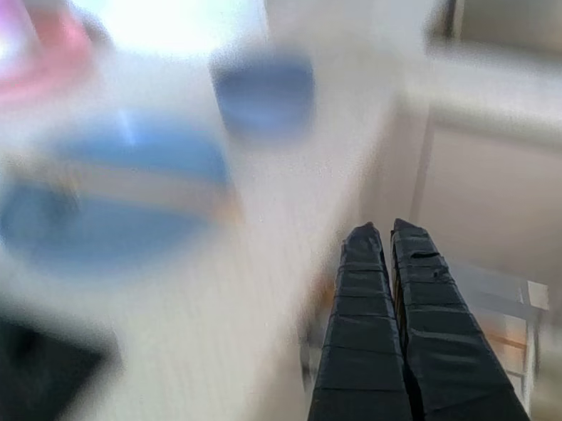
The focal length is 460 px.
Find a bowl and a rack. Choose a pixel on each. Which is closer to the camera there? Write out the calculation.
Bowl: pixel (265, 92), depth ≈ 45.6 cm
Rack: pixel (515, 330), depth ≈ 65.8 cm
Compare the depths: 45.6 < 65.8
Answer: bowl
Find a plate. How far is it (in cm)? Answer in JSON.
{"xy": [110, 203], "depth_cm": 40.9}
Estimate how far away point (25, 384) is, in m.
0.296
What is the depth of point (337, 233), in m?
0.416
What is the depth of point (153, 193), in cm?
40.6
